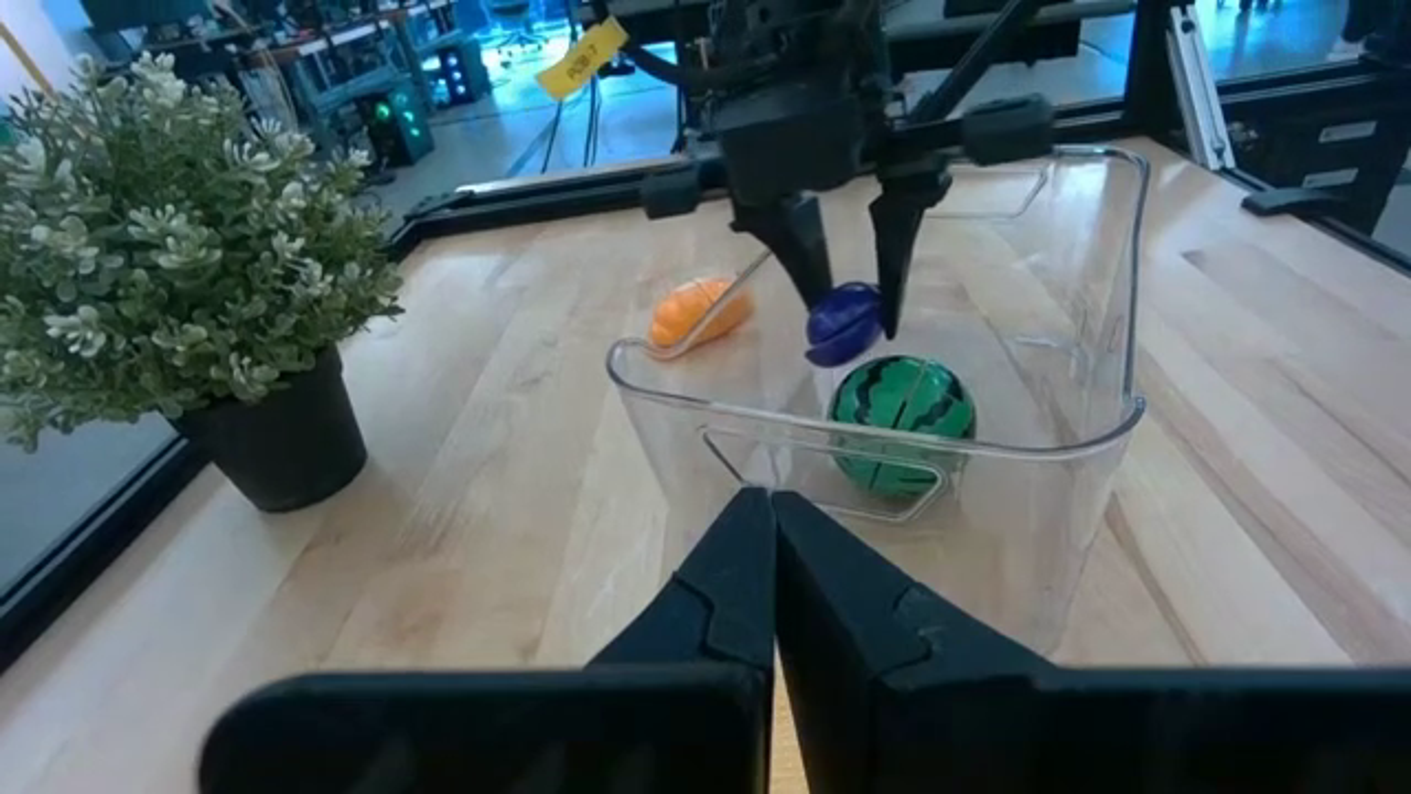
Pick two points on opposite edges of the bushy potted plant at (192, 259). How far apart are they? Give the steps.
True span ~ 14.5 cm
Endpoints: (159, 412), (231, 86)
Apparent span = sqrt((231 - 159)**2 + (412 - 86)**2) = 334 px
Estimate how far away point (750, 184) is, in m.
0.280
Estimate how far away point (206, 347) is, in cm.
28.9
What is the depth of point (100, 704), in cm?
30.2
